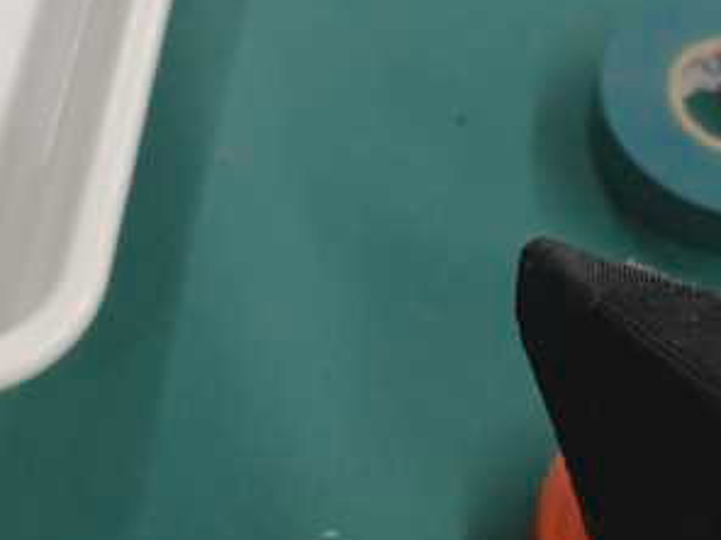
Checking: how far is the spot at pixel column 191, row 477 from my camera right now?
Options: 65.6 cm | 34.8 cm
34.8 cm
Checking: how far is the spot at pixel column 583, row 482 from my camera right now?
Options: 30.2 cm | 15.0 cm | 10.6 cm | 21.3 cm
15.0 cm
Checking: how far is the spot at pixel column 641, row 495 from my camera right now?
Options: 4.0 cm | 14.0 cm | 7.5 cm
14.0 cm
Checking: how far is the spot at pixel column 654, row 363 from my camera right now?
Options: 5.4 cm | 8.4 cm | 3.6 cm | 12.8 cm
12.8 cm
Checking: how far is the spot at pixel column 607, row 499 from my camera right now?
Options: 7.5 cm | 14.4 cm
14.4 cm
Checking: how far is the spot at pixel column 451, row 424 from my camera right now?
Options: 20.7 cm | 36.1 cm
36.1 cm
